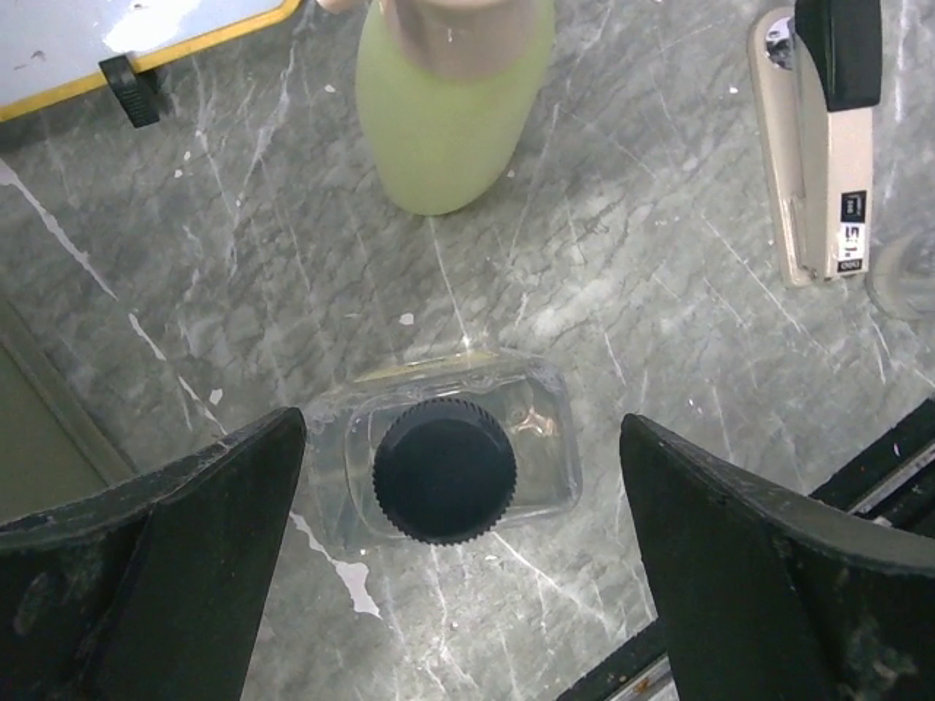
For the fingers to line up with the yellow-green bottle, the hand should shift 0.7 centimetres left.
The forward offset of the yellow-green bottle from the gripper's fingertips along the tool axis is 9.0 centimetres.
